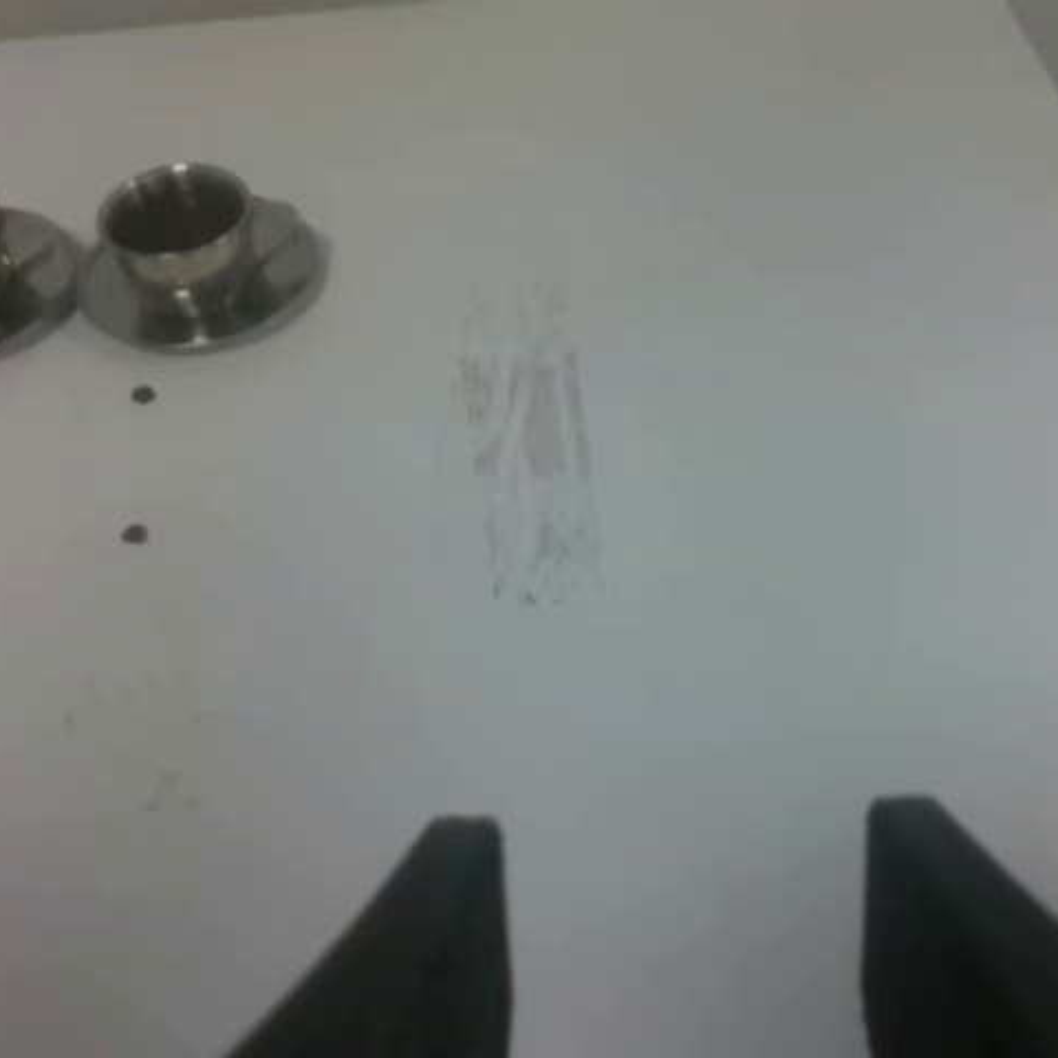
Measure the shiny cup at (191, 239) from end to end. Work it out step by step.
Physical size: about 5.5 cm
Edges: (104, 239), (250, 239)
Size in pixels = 250 - 104 = 146 px
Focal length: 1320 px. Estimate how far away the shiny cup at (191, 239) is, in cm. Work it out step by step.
Depth = focal length * physical size / size in pixels = 1320 * 5.5 / 146 = 49.7 cm
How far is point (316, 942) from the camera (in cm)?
36.3
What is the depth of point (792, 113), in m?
0.62
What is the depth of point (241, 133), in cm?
61.9
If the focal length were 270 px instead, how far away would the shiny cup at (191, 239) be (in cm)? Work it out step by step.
Depth = focal length * physical size / size in pixels = 270 * 5.5 / 146 = 10.2 cm
